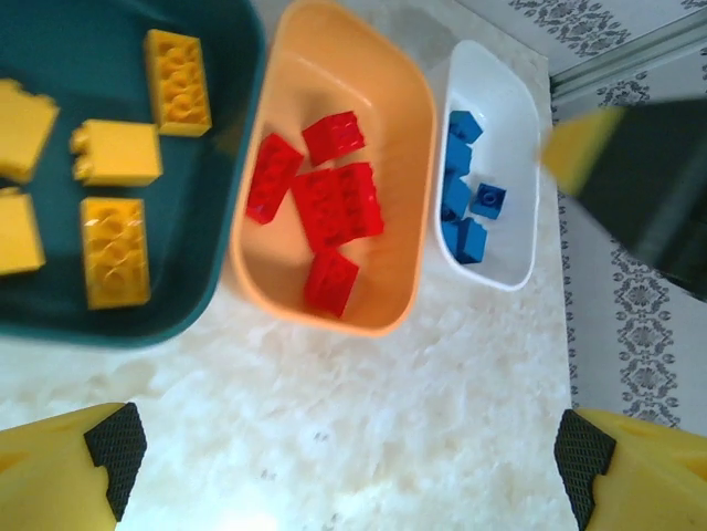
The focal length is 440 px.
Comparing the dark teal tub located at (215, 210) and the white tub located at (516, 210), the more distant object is the white tub.
